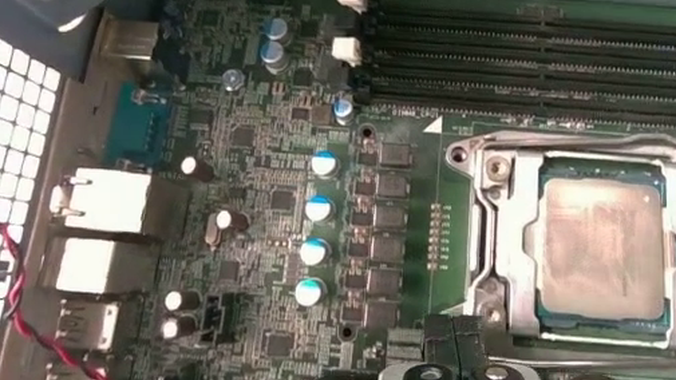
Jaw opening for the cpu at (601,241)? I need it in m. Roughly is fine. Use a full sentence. The real width of the cpu at (601,241) is roughly 0.04m.
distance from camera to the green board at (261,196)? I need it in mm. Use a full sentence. The estimated depth of the green board at (261,196) from the camera is 179mm.
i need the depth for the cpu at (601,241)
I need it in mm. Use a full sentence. Relative to the camera, the cpu at (601,241) sits at a depth of 168mm.
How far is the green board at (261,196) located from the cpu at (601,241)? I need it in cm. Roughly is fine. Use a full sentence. The 3D distance between the green board at (261,196) and the cpu at (601,241) comes to 11cm.
